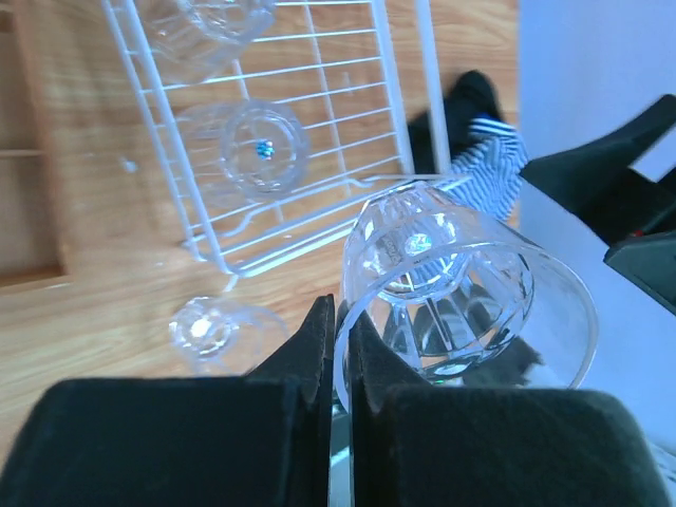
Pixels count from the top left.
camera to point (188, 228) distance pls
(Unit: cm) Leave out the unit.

37.3

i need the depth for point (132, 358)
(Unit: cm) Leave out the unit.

36.0

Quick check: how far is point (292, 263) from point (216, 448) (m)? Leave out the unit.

0.424

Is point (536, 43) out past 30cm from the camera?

yes

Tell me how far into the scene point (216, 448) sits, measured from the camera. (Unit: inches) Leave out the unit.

1.2

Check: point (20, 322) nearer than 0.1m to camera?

no

